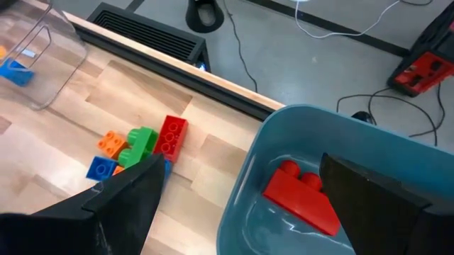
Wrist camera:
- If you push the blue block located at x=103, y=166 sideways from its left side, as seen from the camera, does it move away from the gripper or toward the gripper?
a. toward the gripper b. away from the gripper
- a.
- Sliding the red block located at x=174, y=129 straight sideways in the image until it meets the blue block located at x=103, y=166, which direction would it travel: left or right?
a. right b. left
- b.
